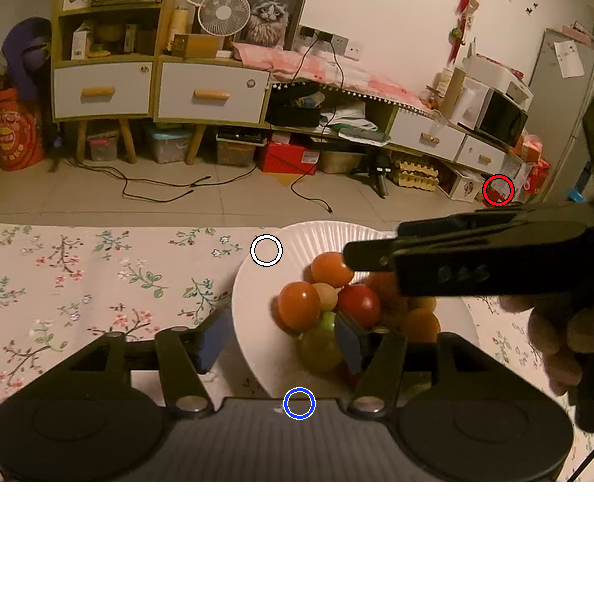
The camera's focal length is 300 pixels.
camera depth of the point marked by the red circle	1553 mm
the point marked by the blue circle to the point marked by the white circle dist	184 mm
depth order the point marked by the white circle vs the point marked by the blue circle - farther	The point marked by the white circle
